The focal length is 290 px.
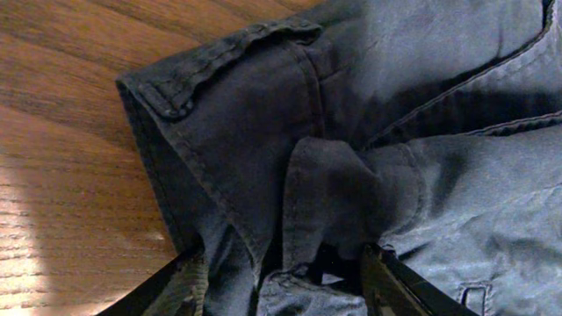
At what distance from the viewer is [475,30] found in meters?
0.127

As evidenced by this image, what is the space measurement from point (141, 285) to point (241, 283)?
4.0cm

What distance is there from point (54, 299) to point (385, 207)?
10.7 cm

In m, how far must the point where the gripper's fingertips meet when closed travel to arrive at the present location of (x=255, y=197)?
0.023

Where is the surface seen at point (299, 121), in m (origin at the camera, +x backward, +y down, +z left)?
(-0.096, -0.012, -0.005)

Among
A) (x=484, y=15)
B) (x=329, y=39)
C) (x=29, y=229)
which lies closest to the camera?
(x=29, y=229)

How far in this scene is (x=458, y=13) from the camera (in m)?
0.121

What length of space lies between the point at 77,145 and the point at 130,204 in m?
0.021

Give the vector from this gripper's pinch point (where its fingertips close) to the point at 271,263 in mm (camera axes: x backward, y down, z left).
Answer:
(-2, 2, 3)

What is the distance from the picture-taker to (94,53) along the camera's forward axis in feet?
0.241

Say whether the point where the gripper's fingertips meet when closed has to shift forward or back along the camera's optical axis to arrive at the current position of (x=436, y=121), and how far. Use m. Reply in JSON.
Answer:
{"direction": "forward", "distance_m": 0.030}

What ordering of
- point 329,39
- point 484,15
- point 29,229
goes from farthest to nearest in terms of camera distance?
1. point 484,15
2. point 329,39
3. point 29,229

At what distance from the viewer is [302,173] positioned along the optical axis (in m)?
0.094

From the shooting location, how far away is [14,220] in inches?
2.88

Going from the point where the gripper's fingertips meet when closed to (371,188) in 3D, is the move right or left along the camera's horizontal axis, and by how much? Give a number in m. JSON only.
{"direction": "right", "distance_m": 0.032}

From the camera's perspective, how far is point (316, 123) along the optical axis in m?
0.099

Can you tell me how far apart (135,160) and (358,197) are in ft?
0.238

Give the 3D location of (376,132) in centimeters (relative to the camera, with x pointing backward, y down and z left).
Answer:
(-11.5, -1.0, -3.7)

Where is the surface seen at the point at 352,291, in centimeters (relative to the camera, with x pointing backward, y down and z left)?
(-10.3, 4.8, -2.5)

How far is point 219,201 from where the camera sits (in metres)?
0.087

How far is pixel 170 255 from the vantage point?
0.093 m

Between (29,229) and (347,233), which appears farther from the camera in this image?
(347,233)

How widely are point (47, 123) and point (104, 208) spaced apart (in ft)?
0.088

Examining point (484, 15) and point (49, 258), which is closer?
point (49, 258)

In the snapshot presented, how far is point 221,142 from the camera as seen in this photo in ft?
0.277

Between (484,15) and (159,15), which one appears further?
(484,15)

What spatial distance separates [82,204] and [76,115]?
0.025 meters
